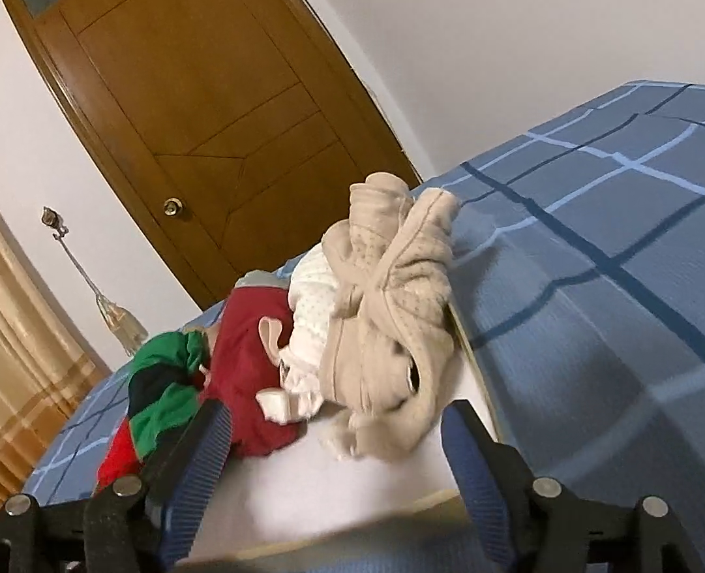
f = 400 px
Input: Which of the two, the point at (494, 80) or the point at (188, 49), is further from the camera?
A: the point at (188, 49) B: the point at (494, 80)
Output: A
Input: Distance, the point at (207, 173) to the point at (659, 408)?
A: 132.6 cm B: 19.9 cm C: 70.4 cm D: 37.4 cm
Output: A
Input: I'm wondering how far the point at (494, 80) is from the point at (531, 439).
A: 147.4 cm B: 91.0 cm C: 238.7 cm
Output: B
